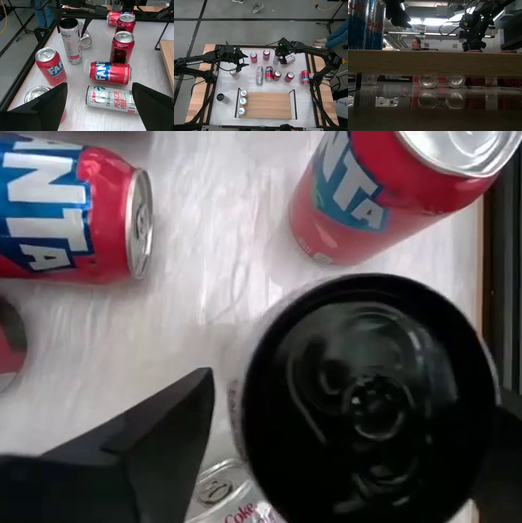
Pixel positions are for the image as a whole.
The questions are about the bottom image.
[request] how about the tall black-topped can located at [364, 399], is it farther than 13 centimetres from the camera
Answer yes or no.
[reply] No.
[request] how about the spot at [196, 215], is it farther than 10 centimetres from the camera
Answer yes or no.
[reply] Yes.
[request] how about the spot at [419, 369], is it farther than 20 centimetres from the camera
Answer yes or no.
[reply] No.
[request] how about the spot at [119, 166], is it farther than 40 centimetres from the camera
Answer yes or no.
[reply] No.
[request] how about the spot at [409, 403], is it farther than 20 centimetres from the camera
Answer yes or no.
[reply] No.
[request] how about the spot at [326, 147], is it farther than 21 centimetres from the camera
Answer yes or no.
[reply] No.
